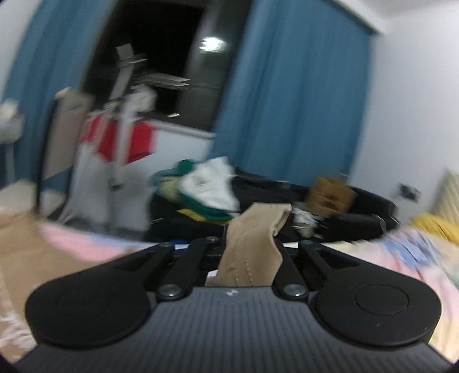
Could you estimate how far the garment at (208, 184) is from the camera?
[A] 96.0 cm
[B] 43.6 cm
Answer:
[A] 96.0 cm
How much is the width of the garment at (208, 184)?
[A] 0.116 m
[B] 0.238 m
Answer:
[B] 0.238 m
